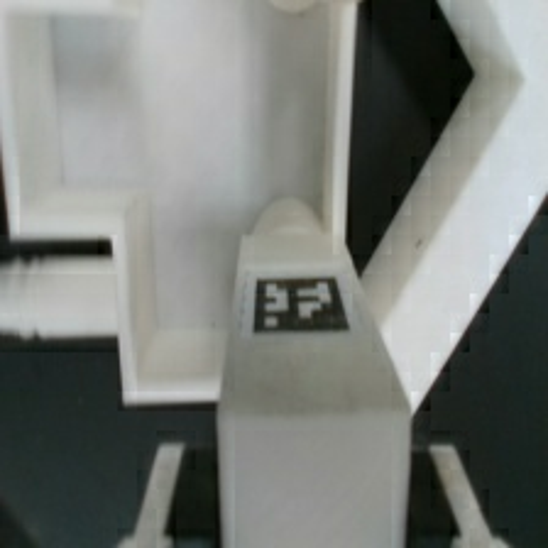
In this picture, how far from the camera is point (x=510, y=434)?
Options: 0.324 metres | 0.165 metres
0.165 metres
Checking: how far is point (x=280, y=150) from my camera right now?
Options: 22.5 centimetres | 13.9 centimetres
13.9 centimetres
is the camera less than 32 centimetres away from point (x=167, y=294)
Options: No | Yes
Yes
